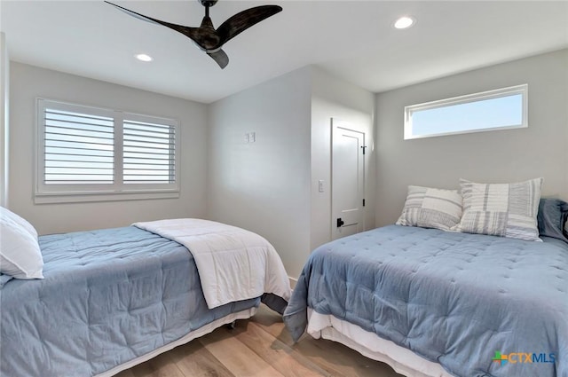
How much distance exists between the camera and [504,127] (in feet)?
9.01

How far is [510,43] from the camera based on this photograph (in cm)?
234

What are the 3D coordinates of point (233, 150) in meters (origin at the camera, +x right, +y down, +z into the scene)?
(-0.73, -0.55, 3.84)

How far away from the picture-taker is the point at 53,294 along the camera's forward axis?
134 cm

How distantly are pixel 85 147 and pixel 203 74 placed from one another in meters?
1.71

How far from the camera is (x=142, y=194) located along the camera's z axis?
12.1 feet

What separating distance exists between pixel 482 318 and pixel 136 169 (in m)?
3.90

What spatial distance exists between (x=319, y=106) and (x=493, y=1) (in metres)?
1.54

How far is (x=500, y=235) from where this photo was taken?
2.26 meters

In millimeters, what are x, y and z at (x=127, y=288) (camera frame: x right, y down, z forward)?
(-942, 603, 1592)

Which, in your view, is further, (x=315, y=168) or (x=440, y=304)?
(x=315, y=168)

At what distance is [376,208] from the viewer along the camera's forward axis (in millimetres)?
3746

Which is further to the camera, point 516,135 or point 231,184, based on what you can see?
point 231,184

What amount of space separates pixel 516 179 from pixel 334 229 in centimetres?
189

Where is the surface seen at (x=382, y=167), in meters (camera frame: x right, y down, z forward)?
(1.38, -0.30, 3.71)

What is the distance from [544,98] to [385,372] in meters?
2.87

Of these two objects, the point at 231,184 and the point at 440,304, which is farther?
the point at 231,184

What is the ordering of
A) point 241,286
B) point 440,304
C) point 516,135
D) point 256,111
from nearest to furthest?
point 440,304, point 241,286, point 516,135, point 256,111

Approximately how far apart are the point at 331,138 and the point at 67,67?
303cm

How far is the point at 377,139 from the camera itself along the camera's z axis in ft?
12.3

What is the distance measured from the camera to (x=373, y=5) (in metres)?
1.86

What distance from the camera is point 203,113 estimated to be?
4332 mm

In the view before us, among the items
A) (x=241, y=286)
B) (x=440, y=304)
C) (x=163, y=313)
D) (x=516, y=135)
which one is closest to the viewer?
(x=440, y=304)
